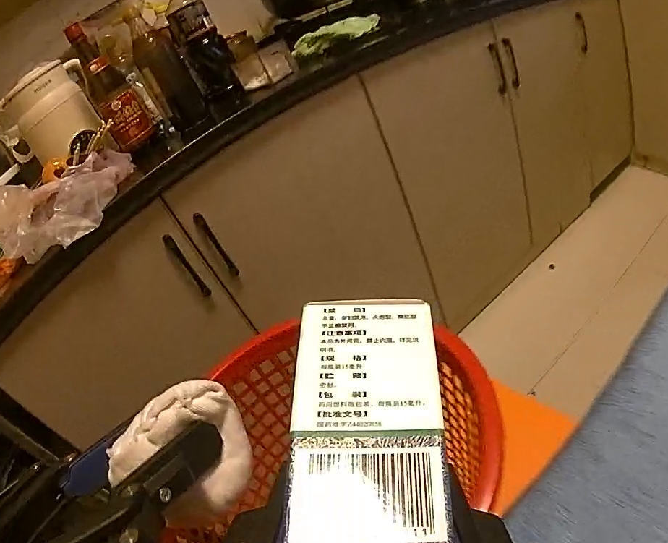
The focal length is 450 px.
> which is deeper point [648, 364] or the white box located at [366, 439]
point [648, 364]
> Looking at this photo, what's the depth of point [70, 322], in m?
0.583 meters
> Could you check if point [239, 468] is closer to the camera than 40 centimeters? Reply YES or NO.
YES
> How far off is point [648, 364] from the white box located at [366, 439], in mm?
169 millimeters
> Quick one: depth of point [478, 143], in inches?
37.0 inches
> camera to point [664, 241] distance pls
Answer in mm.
1118 millimeters
